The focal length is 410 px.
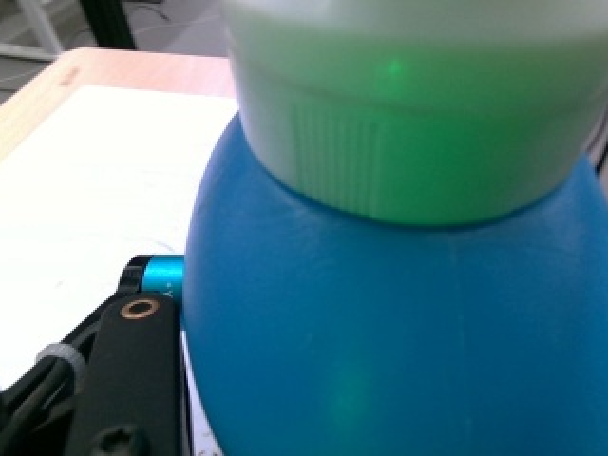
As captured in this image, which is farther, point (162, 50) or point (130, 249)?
point (162, 50)

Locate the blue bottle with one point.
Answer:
[415, 333]

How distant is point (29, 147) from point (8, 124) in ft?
0.242

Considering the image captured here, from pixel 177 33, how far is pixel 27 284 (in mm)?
2067

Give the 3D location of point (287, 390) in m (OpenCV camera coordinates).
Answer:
(-0.002, 0.024, 0.061)

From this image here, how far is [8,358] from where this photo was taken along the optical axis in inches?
9.85

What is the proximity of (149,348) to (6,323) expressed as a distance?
254 mm

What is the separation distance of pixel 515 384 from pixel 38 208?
369 millimetres

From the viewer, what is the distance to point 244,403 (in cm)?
6.3

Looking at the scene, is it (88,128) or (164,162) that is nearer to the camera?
(164,162)

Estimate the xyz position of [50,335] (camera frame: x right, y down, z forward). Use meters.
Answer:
(-0.156, 0.066, 0.259)

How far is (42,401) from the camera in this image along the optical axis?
70 millimetres

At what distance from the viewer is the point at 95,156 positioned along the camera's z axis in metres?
0.375

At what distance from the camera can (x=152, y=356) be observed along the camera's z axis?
71mm

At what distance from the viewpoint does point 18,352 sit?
0.252 m

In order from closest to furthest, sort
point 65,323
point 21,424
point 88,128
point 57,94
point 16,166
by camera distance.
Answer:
point 21,424
point 65,323
point 16,166
point 88,128
point 57,94

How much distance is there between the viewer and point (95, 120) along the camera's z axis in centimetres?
41.3

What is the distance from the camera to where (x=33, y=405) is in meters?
0.068

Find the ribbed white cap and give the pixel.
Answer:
(411,105)
